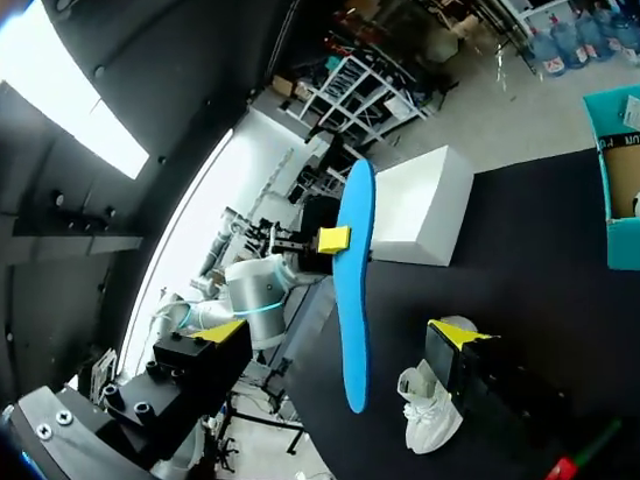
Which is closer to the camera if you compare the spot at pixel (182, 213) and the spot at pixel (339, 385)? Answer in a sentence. Of the spot at pixel (182, 213) and the spot at pixel (339, 385), the lower depth value goes to the spot at pixel (339, 385).
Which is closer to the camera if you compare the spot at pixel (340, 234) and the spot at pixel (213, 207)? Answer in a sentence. Of the spot at pixel (340, 234) and the spot at pixel (213, 207), the lower depth value goes to the spot at pixel (340, 234).
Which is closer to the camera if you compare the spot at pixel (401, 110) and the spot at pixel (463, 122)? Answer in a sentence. Of the spot at pixel (401, 110) and the spot at pixel (463, 122), the lower depth value goes to the spot at pixel (463, 122).
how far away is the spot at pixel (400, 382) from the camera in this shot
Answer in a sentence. The estimated depth of the spot at pixel (400, 382) from the camera is 1.1 ft.
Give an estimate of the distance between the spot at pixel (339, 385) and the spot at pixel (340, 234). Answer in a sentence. The segment joining the spot at pixel (339, 385) and the spot at pixel (340, 234) has a length of 2.1 ft.
